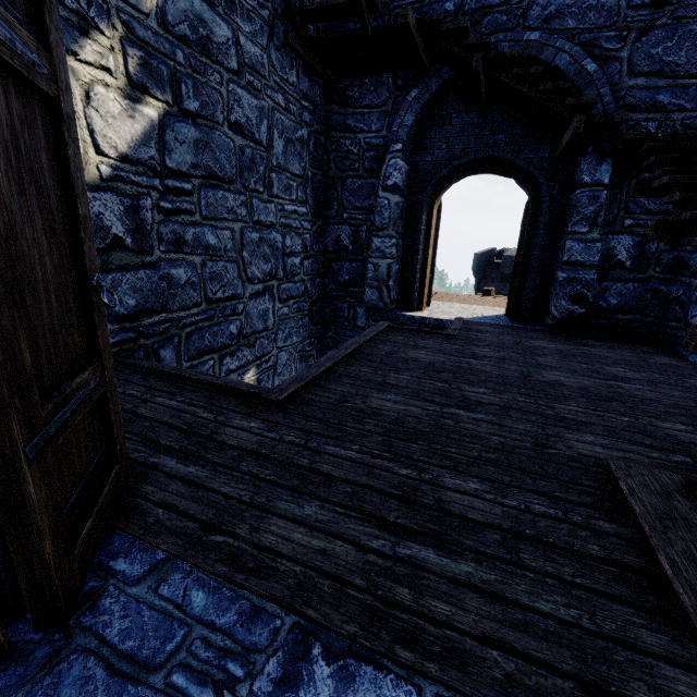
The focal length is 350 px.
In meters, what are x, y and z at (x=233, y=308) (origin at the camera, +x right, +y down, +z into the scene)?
(-1.67, -0.58, 5.05)

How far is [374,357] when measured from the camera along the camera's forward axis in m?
4.10

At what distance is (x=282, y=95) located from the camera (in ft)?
17.5

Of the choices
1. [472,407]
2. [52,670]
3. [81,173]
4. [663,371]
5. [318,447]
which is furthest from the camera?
[663,371]

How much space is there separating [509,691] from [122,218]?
13.8ft

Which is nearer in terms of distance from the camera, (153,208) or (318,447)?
(318,447)

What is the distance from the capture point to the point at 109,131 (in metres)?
3.14

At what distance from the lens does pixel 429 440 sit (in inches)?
94.8

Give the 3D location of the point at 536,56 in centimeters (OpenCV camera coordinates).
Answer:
(278, -432, 515)

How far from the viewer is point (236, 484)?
1.89 metres

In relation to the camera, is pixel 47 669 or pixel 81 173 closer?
pixel 47 669

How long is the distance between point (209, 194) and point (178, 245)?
0.83 metres

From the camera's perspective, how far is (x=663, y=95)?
4812 mm

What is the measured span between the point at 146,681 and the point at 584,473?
92.0 inches

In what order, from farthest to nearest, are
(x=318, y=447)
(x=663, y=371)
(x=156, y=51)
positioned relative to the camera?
(x=663, y=371) → (x=156, y=51) → (x=318, y=447)

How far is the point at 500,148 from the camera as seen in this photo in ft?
19.7

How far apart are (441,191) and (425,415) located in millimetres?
5330

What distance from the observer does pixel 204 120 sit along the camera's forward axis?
4070mm

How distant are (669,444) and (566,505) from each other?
1.33m

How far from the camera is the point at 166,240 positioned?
3848mm

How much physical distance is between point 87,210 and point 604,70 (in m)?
6.81

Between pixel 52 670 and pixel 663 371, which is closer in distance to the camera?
pixel 52 670

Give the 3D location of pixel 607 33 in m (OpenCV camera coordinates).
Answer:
(3.62, -4.41, 4.87)
